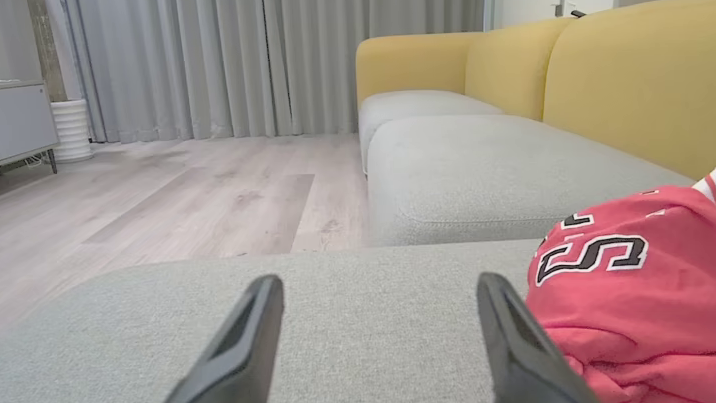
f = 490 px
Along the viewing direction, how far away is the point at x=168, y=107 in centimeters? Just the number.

380.9

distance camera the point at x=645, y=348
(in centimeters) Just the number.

23.6

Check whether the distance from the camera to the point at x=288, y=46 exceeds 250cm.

yes

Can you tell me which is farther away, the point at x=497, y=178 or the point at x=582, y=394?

point at x=497, y=178

